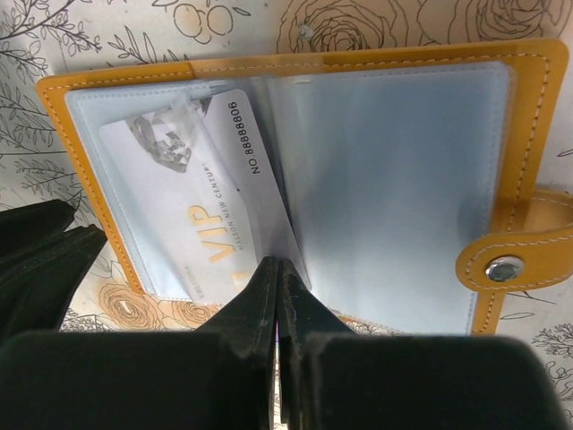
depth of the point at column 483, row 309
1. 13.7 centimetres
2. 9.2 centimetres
1

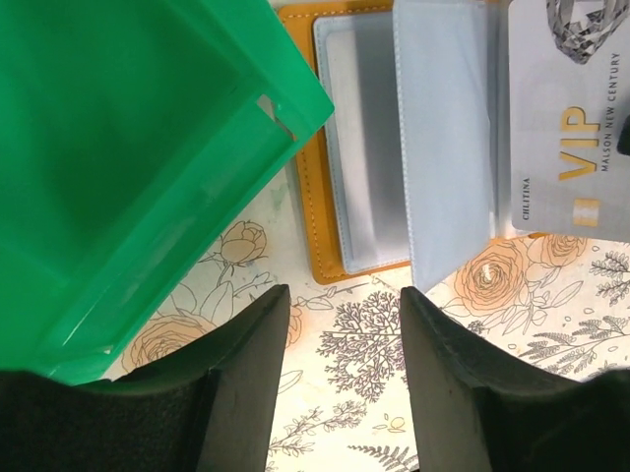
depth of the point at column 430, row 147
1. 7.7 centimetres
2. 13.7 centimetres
2

